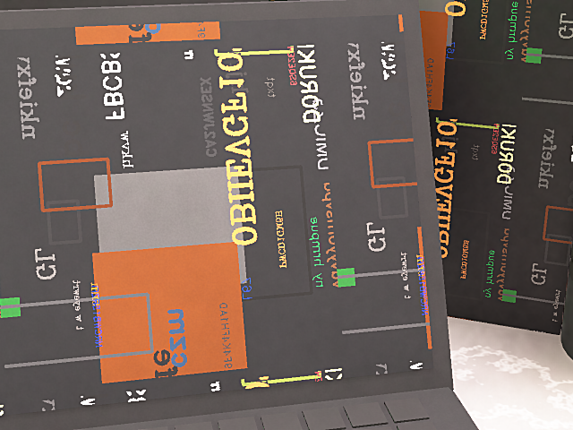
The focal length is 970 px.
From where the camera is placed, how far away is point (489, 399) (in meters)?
0.47

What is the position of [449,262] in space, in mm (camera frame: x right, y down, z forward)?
(89, 26, 527)

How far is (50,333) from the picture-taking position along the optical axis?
1.380ft

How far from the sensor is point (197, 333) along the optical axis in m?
0.43

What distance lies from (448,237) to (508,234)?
0.105ft

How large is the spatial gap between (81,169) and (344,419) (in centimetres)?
16.0

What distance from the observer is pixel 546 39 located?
0.47m

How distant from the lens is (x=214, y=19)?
0.44 meters

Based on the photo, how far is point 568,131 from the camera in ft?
1.57

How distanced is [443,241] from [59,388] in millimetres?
219

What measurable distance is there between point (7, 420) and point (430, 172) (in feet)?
0.72

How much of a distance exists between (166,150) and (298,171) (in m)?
0.06

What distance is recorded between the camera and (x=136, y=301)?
16.85 inches

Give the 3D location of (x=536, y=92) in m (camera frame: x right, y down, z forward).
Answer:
(0.123, -0.060, 0.478)

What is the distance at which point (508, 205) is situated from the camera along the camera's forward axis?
0.50 metres

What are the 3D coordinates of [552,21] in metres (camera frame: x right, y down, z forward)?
(0.127, -0.092, 0.463)

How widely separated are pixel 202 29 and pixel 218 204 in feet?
0.26

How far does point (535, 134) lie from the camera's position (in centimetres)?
48.5
